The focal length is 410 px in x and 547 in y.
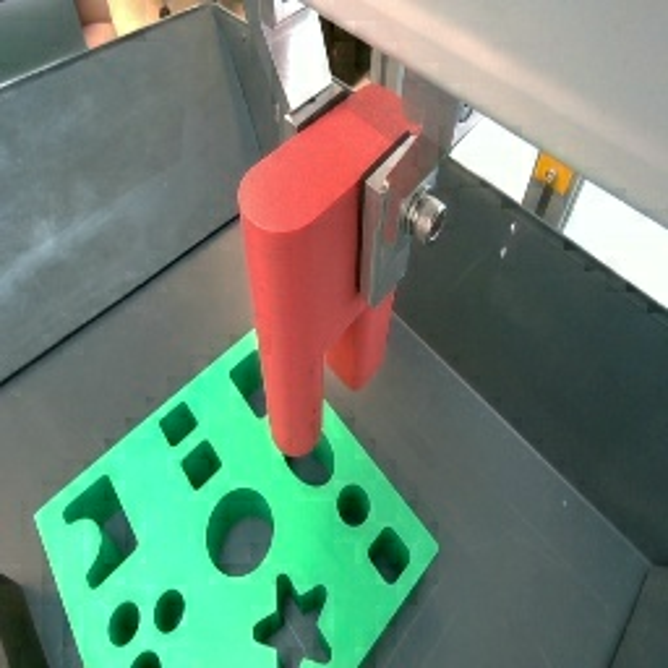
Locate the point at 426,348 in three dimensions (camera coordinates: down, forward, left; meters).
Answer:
(0.013, 0.474, -0.117)

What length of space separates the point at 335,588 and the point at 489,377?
0.234 metres

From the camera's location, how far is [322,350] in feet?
0.457

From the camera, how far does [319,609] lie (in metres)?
0.332

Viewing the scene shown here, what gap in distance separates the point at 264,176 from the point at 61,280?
1.523 feet

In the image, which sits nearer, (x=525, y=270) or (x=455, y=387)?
(x=525, y=270)

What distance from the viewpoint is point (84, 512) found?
1.133ft

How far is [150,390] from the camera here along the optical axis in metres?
0.441

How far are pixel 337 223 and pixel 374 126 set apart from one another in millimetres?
29

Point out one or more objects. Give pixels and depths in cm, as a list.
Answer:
- peg (301, 288): 11.5 cm

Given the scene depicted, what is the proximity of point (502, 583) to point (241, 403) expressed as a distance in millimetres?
261

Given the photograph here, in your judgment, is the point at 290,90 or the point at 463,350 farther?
the point at 463,350

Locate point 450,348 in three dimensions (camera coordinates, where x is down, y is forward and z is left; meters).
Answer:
(0.012, 0.455, -0.138)

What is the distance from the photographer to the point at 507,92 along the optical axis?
0.229 ft

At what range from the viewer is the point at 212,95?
54.5 cm

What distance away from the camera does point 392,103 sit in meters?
0.130

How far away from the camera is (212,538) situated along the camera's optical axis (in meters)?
0.336

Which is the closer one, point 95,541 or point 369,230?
point 369,230
